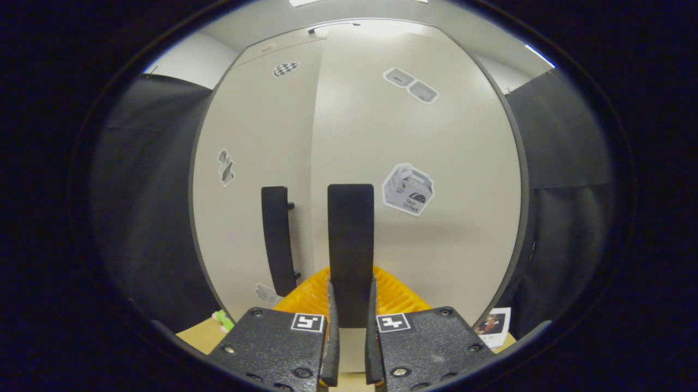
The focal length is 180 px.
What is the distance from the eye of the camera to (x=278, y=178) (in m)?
0.190

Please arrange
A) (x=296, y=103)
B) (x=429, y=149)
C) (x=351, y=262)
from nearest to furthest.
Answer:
(x=351, y=262) < (x=429, y=149) < (x=296, y=103)

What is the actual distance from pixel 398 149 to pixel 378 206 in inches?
2.50

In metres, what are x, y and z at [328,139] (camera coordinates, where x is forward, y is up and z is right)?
(0.154, 0.064, -0.020)

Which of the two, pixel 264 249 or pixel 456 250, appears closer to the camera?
pixel 456 250

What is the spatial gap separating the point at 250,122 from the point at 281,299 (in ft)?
0.954

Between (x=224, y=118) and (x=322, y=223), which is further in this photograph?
(x=224, y=118)

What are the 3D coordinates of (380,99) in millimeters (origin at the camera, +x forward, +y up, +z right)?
(147, 115, 30)

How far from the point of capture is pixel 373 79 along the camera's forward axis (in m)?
0.145

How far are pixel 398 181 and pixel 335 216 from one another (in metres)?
0.074

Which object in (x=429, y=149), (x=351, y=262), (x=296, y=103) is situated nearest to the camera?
(x=351, y=262)

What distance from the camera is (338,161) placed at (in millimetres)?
155

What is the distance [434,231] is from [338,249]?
101 millimetres

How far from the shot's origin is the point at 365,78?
146mm

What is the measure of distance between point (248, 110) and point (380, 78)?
19.2 centimetres

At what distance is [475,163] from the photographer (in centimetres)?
14.8

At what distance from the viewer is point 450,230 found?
156 mm

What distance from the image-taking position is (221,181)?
0.202 m

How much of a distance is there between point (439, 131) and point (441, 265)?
16.1 cm

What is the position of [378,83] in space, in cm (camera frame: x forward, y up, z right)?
(14.5, 14.1, 3.0)

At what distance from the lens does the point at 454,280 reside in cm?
16.1

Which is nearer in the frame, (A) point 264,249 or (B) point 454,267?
(B) point 454,267

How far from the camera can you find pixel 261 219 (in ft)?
0.640
